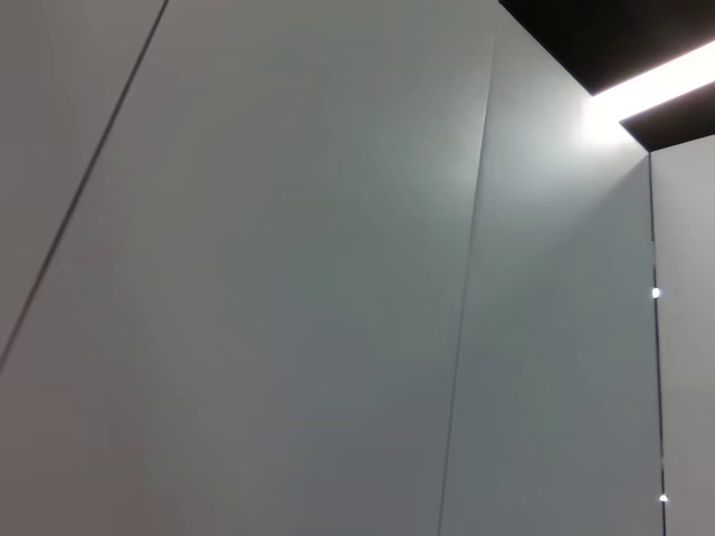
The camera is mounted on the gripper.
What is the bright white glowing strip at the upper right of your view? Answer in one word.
Light
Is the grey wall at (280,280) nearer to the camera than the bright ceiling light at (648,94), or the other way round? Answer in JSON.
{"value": "grey wall"}
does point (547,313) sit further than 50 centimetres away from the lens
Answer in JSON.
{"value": true}
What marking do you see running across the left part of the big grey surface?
A dark diagonal line
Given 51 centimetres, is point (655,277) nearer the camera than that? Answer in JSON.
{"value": false}
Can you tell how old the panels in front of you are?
No, I can't tell their age from this photo.
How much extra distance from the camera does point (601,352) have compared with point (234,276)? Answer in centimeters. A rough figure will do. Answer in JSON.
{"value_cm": 38}
